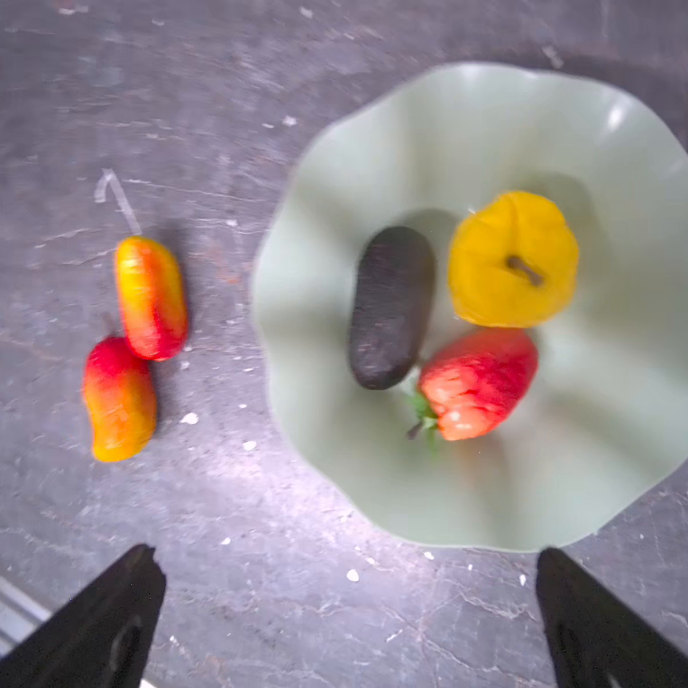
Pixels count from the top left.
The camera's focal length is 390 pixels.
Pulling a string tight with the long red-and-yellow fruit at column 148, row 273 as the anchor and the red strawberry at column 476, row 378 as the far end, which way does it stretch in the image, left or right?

right

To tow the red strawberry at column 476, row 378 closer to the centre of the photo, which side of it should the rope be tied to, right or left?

left

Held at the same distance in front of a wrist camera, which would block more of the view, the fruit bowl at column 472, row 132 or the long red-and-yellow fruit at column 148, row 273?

the fruit bowl

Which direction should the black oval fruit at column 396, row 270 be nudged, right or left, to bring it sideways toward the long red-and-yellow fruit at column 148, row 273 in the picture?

left

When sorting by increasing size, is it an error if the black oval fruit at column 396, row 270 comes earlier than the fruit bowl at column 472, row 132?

no

